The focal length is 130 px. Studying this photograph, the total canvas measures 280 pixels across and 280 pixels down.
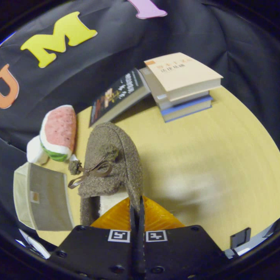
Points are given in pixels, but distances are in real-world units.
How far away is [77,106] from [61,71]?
27.9cm

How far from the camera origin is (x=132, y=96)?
1.157 feet

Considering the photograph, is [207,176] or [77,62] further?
[77,62]

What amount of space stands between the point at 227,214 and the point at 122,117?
1.568 feet

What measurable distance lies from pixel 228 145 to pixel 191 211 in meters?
0.203

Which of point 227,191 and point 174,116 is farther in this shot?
point 174,116

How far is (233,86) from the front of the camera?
562 millimetres

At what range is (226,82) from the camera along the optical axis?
595mm

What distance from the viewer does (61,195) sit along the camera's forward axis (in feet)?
1.075

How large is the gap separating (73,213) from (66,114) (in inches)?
18.01

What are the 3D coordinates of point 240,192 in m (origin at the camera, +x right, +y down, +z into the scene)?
(0.223, 0.133, 0.184)

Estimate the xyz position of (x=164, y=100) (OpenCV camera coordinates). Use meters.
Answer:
(0.067, -0.123, 0.322)

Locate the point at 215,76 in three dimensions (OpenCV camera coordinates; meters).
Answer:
(0.199, -0.195, 0.246)

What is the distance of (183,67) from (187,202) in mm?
420

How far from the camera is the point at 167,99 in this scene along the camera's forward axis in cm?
31.9

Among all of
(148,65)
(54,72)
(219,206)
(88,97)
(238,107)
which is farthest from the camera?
(88,97)

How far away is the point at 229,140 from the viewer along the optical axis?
0.882 feet

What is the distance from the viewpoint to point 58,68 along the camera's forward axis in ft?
1.443

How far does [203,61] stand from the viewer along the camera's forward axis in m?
0.541

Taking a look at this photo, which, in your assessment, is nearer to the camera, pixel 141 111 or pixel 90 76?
pixel 141 111

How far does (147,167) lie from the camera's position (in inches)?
12.29

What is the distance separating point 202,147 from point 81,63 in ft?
2.206

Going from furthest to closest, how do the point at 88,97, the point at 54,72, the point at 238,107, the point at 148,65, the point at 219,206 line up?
1. the point at 88,97
2. the point at 54,72
3. the point at 148,65
4. the point at 238,107
5. the point at 219,206
